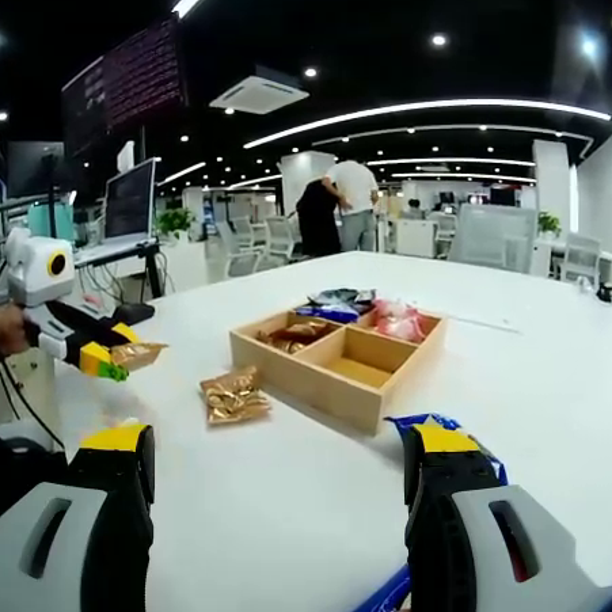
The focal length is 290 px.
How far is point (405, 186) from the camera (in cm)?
515.7
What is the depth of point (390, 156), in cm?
515.6
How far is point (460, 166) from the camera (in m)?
4.803
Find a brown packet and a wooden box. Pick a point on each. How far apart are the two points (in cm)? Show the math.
Brown packet: pixel (232, 396), depth: about 27.3 cm
Wooden box: pixel (358, 354), depth: about 33.4 cm
Difference in the image plane: about 14.6 cm
Depth difference = 33.4 - 27.3 = 6.1 cm
Straight-line distance = sqrt(difference in the image plane^2 + depth difference^2) = sqrt(14.6^2 + 6.1^2) = 15.8 cm
